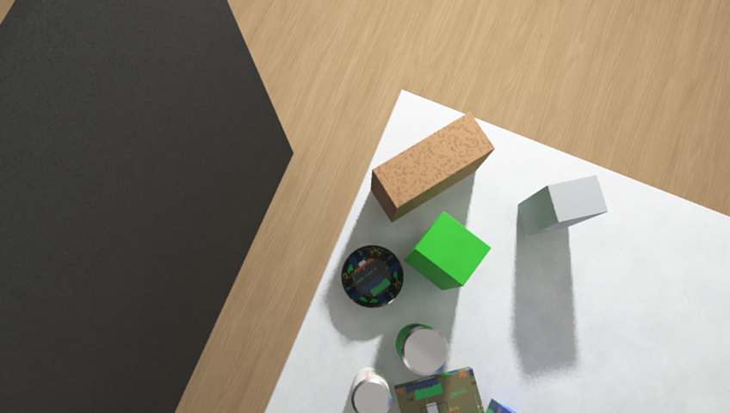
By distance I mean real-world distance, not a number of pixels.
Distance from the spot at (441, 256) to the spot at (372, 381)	7.5 inches
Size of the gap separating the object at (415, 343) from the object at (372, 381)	1.4 inches
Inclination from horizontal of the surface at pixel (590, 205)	0 degrees
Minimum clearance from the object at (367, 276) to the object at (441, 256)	0.4 inches
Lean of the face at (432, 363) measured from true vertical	90 degrees
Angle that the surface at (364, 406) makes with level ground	0 degrees
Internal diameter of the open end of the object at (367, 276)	3.8 inches
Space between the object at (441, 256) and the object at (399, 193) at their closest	1.6 inches
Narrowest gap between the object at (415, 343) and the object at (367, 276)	1.8 inches
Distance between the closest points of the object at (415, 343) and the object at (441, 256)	2.5 inches
